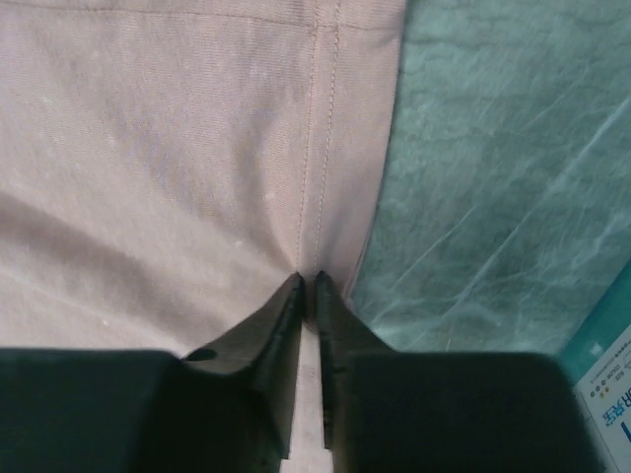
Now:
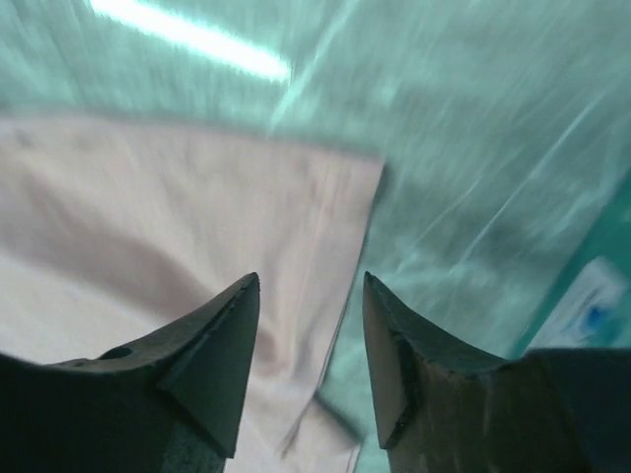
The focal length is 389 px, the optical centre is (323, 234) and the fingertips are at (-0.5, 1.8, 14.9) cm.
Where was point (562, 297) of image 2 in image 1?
[598, 355]
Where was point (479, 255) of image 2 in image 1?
[481, 295]
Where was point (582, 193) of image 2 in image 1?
[618, 212]
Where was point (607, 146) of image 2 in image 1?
out of view
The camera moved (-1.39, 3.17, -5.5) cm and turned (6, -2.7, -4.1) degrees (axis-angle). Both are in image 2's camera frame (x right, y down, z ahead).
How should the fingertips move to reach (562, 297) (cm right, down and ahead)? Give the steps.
Same point in image 1: (598, 355)
Lens distortion: small
Corrected for the turn = (598, 355) rotated by (-6, 2.7, 4.1) degrees = (628, 429)
Shift in y = 429 - 297 = 132 px
Pixels from centre = 429 - 234 = 195 px
Depth = (focal length · move down - pixels from centre · move ahead) / shift = (389 · 3.17 - 195 · (-5.5)) / 132 = (1233.13 - (-1072.5)) / 132 = 2305.63 / 132 = 17.5 cm
Right of the camera = (x - centre x) · depth / focal length = (562 - 323) · 17.5 / 389 = 10.8 cm
Down from the camera = (y - centre y) · depth / focal length = (297 - 234) · 17.5 / 389 = 2.8 cm
From the fingertips = (right, down, depth) - fingertips = (10.8, 2.8, 17.5) - (-0.5, 1.8, 14.9) = (11.3, 1.0, 2.6) cm
Is that point where the fingertips would close? no
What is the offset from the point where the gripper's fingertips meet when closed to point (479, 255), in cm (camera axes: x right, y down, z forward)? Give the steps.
Same point in image 1: (481, 295)
Lens distortion: small
Corrected for the turn = (481, 295) rotated by (-6, 2.7, 4.1) degrees = (500, 352)
Shift in y = 352 - 255 = 97 px
Pixels from centre = 352 - 234 = 118 px
Depth = (focal length · move down - pixels from centre · move ahead) / shift = (389 · 3.17 - 118 · (-5.5)) / 97 = (1233.13 - (-649)) / 97 = 1882.13 / 97 = 19.4 cm
Right of the camera = (x - centre x) · depth / focal length = (479 - 323) · 19.4 / 389 = 7.8 cm
Down from the camera = (y - centre y) · depth / focal length = (255 - 234) · 19.4 / 389 = 1.0 cm
From the fingertips = (right, down, depth) - fingertips = (7.8, 1.0, 19.4) - (-0.5, 1.8, 14.9) = (8.3, -0.8, 4.5) cm
Is that point where the fingertips would close? no
